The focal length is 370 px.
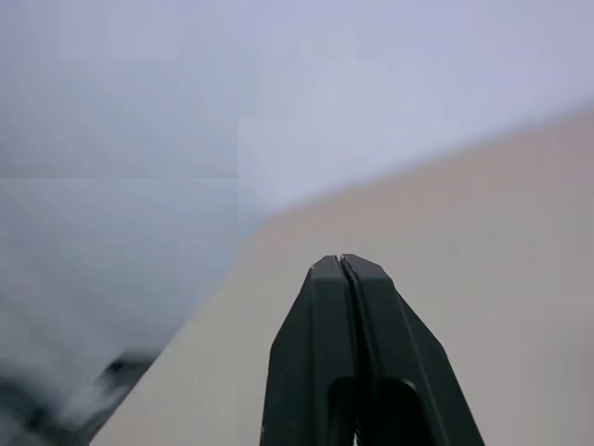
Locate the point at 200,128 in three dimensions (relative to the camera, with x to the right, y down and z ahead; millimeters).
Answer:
(-206, -211, 816)

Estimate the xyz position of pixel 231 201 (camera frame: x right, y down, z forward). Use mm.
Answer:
(-148, -54, 894)

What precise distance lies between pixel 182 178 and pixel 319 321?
0.87 metres

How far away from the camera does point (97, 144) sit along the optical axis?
2.869 feet

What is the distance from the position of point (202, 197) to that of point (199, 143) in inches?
5.35

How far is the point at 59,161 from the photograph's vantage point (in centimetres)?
90.6

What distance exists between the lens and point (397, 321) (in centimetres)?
6.8

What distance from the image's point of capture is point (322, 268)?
8.9cm

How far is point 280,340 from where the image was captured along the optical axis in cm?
6.7

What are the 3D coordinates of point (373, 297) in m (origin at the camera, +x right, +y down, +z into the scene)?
(0.016, 0.015, 0.072)

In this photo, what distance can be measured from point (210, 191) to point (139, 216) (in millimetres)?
218

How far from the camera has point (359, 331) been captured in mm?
71

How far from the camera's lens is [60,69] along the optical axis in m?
0.82

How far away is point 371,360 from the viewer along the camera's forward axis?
6.4 centimetres

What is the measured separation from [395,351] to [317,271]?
0.03 meters

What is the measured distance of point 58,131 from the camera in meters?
0.87

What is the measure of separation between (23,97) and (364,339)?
1065 millimetres
